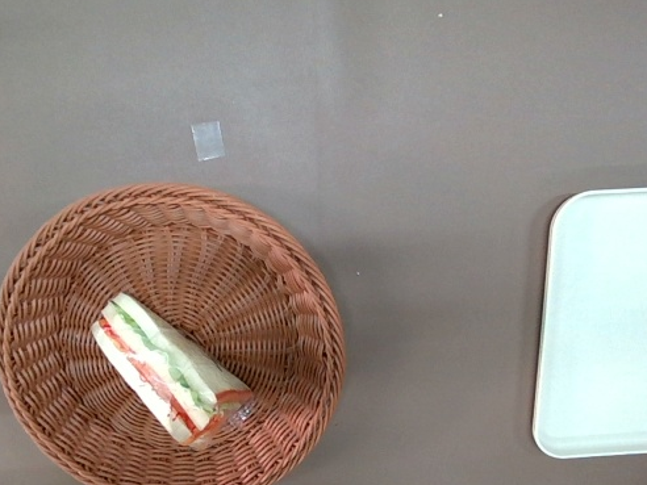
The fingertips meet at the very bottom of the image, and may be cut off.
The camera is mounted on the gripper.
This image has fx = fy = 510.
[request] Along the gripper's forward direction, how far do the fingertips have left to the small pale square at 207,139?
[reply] 30.8 cm
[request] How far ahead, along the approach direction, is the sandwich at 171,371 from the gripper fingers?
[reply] 22.5 cm
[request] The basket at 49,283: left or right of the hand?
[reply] Left
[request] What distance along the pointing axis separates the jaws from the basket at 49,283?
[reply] 28.4 cm
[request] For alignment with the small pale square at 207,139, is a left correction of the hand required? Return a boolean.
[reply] True
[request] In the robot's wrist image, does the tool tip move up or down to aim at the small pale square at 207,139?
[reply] Up
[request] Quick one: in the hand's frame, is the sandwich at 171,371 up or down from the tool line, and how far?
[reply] 2.7 cm down
